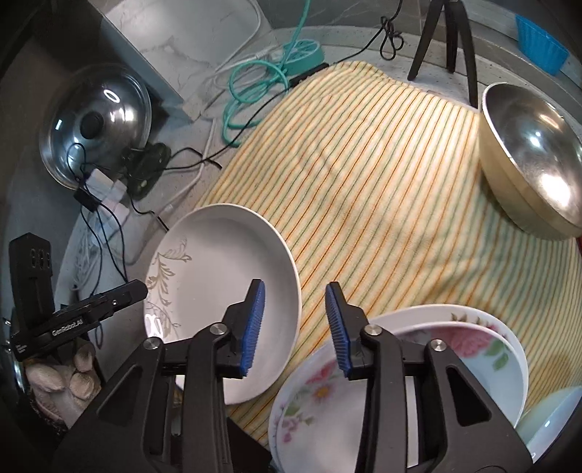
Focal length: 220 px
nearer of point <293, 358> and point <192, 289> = point <293, 358>
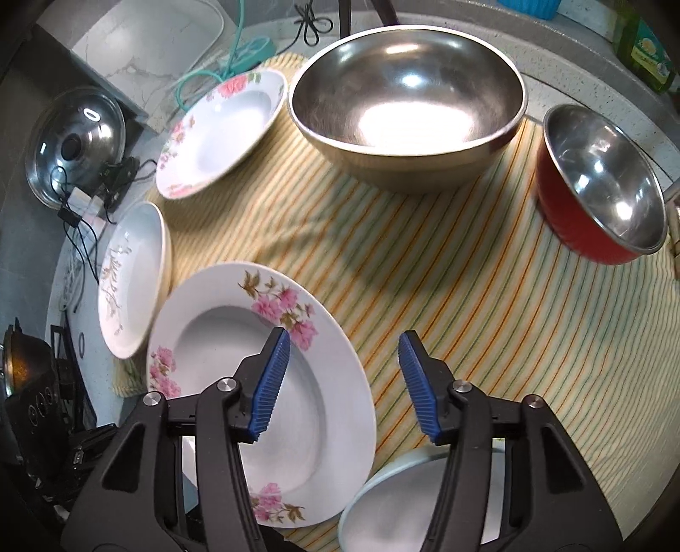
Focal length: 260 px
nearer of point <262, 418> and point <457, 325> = point <262, 418>
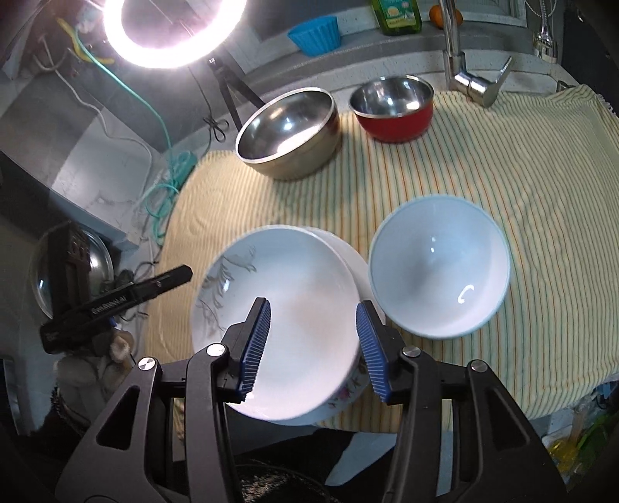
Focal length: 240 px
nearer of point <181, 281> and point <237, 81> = point <181, 281>
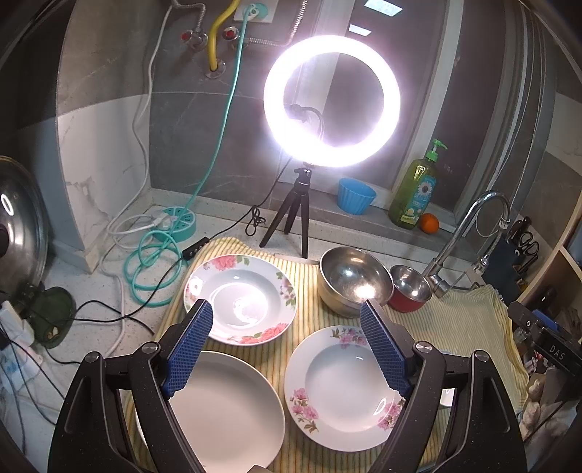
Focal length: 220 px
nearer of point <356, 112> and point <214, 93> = point <214, 93>
